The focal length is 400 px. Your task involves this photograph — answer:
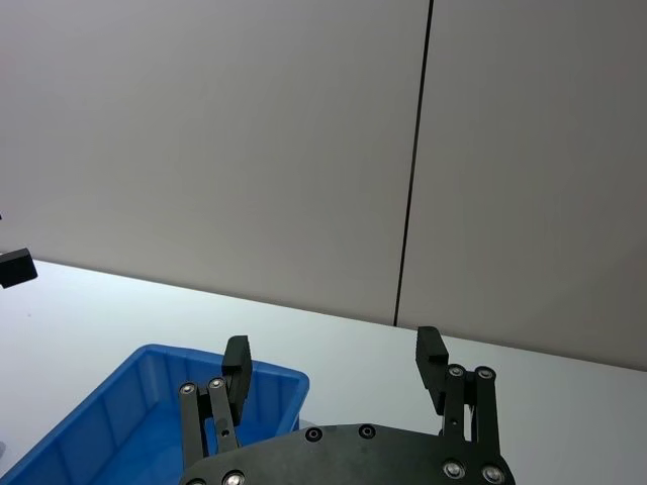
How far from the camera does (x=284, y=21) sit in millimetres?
472

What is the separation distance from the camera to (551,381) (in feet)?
1.573

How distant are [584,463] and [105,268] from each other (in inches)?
29.39

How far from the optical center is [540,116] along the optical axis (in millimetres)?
430

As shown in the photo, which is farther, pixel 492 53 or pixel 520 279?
pixel 520 279

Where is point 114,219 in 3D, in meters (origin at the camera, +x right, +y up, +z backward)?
(-0.349, 0.040, -0.669)

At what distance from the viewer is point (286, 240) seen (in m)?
0.588

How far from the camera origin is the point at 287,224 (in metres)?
0.577

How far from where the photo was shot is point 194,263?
0.655 m

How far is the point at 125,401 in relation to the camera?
375 millimetres

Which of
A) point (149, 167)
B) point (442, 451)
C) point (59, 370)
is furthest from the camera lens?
point (149, 167)

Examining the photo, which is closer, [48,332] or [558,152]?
[558,152]

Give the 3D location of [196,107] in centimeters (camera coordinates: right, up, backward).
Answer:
(-17.3, 18.8, -54.9)

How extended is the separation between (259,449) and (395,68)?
448 mm

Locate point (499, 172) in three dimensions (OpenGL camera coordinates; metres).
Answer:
(0.209, 0.083, -0.465)

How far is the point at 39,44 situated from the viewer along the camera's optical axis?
58.1 cm

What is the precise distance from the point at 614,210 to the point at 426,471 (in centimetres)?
47.2

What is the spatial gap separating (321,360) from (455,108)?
0.342 meters

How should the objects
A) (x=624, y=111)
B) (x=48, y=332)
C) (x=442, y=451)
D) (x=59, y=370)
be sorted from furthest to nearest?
(x=48, y=332)
(x=59, y=370)
(x=624, y=111)
(x=442, y=451)

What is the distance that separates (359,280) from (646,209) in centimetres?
34.7

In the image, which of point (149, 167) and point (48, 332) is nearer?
point (48, 332)

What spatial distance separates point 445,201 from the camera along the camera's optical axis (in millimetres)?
497

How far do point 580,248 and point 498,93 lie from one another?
20.8 cm
